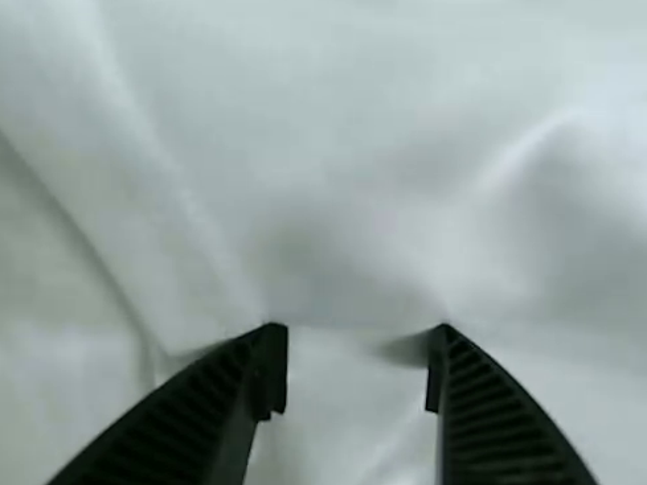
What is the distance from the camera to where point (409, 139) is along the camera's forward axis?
0.384 ft

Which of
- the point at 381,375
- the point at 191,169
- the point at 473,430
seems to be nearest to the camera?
the point at 473,430

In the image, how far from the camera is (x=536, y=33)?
0.11m

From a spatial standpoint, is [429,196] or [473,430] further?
[429,196]

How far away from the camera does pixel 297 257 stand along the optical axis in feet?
0.42

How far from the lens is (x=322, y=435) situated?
150 mm

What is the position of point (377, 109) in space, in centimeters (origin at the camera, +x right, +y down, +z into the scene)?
(1.0, -2.5, 11.5)

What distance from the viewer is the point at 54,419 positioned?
0.14 m

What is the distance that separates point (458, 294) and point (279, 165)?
0.05m

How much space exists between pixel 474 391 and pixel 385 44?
0.06 m

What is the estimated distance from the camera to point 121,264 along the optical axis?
0.406 feet

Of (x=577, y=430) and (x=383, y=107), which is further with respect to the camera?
(x=577, y=430)

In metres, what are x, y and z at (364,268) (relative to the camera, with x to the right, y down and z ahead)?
(0.009, 0.006, 0.129)

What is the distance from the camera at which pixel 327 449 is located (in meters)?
0.15

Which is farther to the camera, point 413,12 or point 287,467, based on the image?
point 287,467

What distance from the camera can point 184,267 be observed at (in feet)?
0.42

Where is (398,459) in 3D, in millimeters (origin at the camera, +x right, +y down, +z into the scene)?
(19, 56, 154)

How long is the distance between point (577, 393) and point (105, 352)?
11.3cm

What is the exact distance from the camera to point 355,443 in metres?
0.15

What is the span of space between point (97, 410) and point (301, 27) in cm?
9.7

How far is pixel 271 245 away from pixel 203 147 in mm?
25

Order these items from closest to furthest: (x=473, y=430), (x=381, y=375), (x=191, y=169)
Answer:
(x=473, y=430) → (x=191, y=169) → (x=381, y=375)
